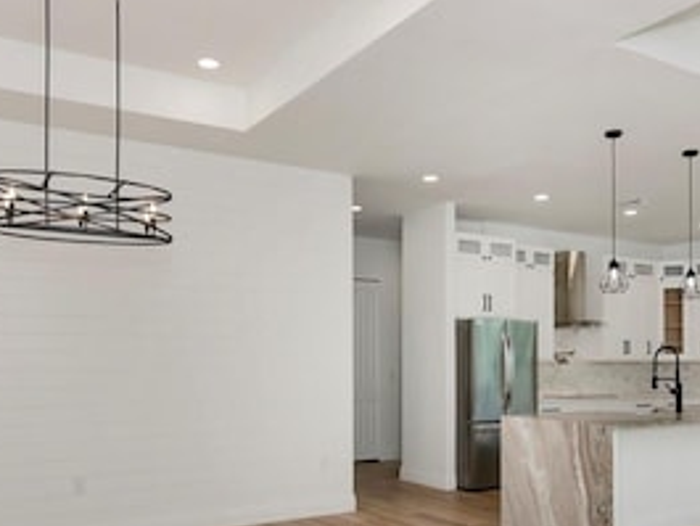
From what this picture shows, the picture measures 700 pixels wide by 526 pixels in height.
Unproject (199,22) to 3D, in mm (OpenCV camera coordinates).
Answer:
(-859, -1350, 4359)

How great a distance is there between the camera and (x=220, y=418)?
5.58 meters

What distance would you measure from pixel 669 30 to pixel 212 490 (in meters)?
4.48

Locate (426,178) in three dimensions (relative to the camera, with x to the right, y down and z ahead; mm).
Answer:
(715, -714, 6458)

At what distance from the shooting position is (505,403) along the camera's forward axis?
712cm

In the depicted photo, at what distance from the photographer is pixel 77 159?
5331mm

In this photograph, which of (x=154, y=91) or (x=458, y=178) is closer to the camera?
(x=154, y=91)

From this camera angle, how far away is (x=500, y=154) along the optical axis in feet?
18.7

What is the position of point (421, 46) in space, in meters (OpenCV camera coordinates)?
(0.39, -1.10, 3.86)

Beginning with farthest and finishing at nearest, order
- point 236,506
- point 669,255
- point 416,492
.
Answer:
point 669,255 → point 416,492 → point 236,506

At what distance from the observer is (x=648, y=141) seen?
17.4ft

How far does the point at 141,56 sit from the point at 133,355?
211 centimetres

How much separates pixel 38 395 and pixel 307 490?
229 centimetres

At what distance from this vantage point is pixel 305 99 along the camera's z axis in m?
4.61

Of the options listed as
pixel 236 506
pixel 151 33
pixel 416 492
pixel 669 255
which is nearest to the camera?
pixel 151 33

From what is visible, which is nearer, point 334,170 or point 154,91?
point 154,91

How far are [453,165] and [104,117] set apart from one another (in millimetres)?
2742

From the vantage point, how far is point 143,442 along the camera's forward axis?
526cm

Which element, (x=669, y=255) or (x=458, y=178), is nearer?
(x=458, y=178)

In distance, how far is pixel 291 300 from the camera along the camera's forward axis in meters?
6.05

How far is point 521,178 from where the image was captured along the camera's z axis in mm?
6407

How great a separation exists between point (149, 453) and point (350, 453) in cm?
180

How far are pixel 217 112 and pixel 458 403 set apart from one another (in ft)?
12.2
